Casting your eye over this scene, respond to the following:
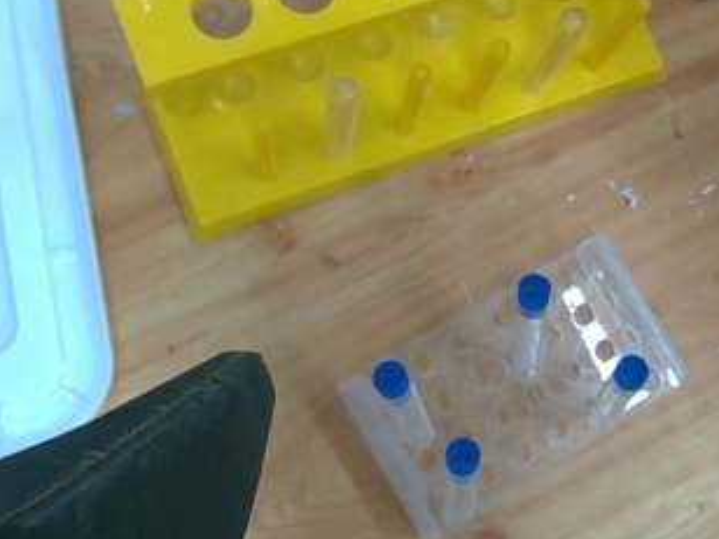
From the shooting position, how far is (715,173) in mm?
477

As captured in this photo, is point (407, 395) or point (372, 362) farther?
point (372, 362)

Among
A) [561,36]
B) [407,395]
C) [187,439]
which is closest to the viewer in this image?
[187,439]

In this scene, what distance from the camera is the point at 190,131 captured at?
453mm

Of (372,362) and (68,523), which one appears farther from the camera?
(372,362)

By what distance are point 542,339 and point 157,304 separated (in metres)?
0.17

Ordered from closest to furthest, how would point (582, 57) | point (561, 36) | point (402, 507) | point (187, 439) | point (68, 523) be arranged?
point (68, 523), point (187, 439), point (561, 36), point (402, 507), point (582, 57)

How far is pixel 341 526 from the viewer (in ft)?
1.44

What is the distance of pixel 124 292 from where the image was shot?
453 mm

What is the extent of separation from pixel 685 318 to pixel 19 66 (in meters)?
0.32

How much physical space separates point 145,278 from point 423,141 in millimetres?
133

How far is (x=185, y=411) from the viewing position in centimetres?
12.5

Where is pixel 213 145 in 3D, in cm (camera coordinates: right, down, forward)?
(-6.0, -5.3, 45.3)

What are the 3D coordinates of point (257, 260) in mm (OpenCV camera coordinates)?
(-42, -4, 458)

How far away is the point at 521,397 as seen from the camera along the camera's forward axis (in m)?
0.44

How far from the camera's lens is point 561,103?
0.47 meters

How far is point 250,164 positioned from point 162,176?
0.04m

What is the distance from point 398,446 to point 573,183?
153 millimetres

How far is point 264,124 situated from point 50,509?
32.6 centimetres

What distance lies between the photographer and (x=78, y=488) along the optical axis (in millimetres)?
100

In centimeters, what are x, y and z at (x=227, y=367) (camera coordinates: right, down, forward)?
(-1.7, 1.3, 14.3)

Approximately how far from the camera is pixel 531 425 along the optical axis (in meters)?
0.44

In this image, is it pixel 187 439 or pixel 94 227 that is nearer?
pixel 187 439
